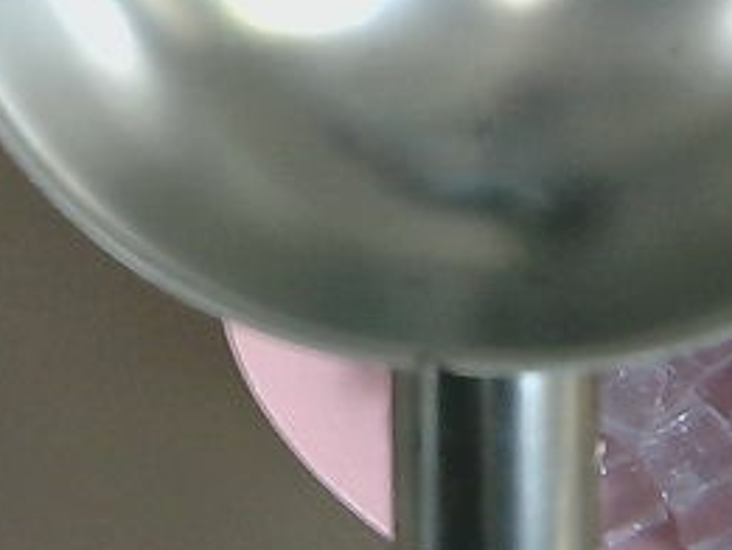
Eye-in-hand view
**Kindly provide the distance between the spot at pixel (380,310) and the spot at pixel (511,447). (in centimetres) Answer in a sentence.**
It comes to 1.6 cm.

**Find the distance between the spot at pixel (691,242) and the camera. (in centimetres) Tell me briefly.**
About 11.4 cm from the camera.

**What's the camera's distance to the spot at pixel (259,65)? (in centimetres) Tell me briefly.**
Depth: 11.4 cm.

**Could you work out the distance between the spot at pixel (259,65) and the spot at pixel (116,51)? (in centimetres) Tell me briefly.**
roughly 1.3 cm

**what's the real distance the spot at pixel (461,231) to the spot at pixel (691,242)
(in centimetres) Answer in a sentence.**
The distance is about 2.0 cm.

